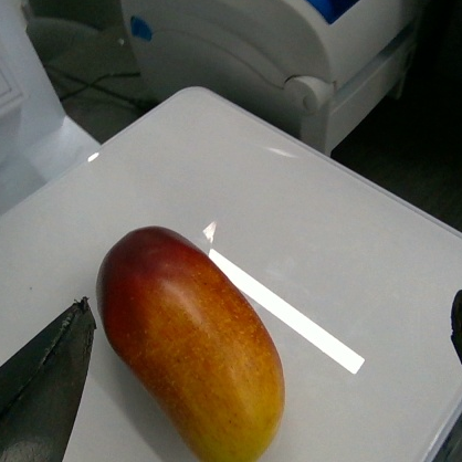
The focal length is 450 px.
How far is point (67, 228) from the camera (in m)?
0.289
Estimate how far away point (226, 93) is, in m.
0.356
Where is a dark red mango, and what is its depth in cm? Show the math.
Position in the image: (191, 342)
Edges: (144, 384), (249, 304)
Span in the image = sqrt((249 - 144)^2 + (384 - 304)^2) = 132 px
True span: about 5.5 cm
Distance = focal length * true span / span in the image = 450 * 5.5 / 132 = 18.8 cm
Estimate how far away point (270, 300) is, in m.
0.252
